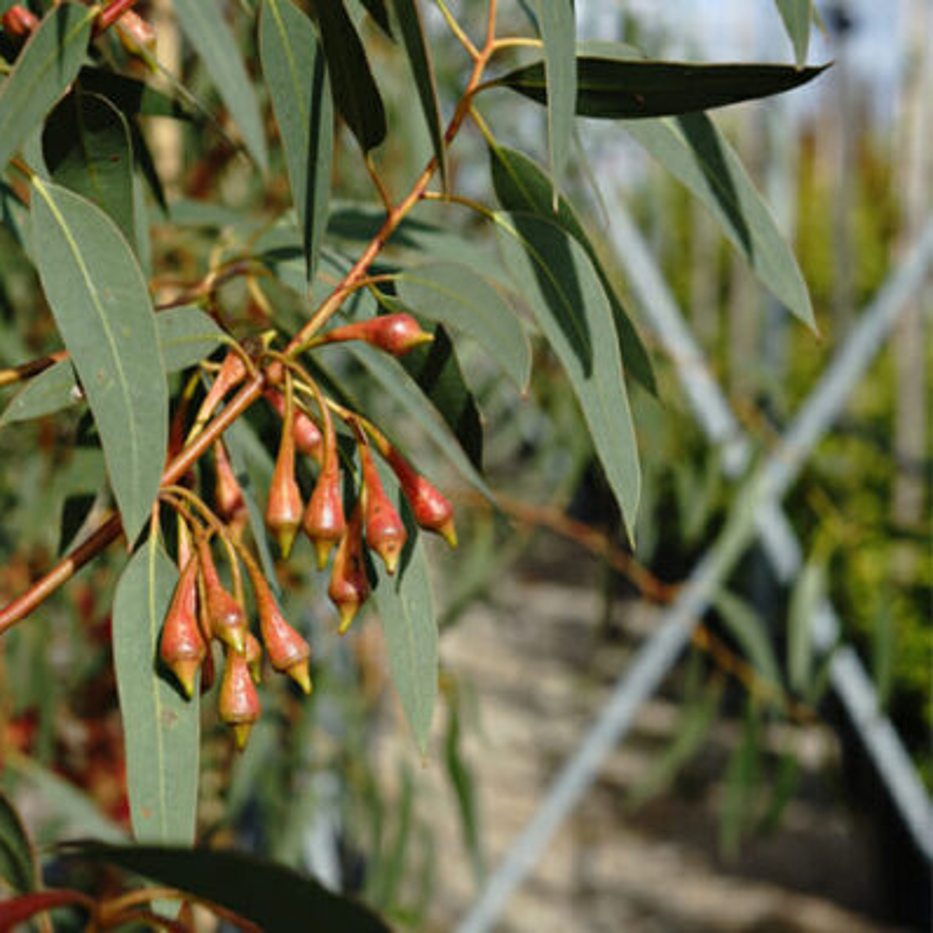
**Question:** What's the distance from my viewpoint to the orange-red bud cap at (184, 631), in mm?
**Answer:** 377 mm.

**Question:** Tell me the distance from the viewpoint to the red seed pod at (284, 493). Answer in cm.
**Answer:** 38.5 cm.

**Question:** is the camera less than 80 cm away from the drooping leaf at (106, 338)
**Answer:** Yes.

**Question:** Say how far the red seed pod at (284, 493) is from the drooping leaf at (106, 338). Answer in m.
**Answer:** 0.042 m.

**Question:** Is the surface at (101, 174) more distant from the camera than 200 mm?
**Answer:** Yes.

